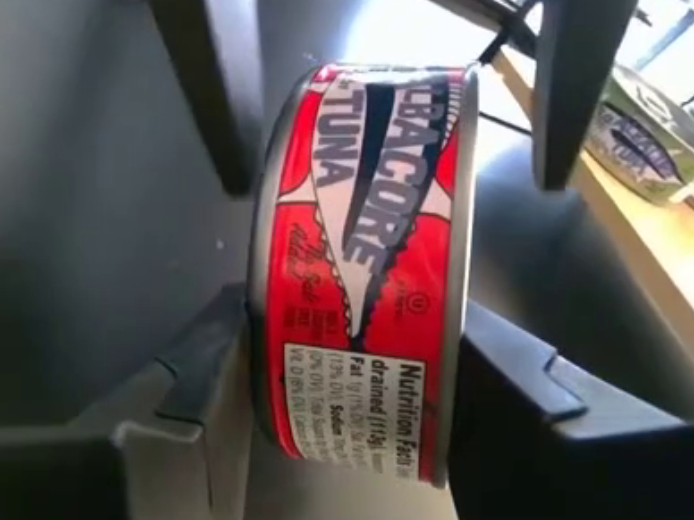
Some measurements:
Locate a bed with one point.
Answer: not found
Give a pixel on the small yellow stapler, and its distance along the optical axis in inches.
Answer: no small yellow stapler in view
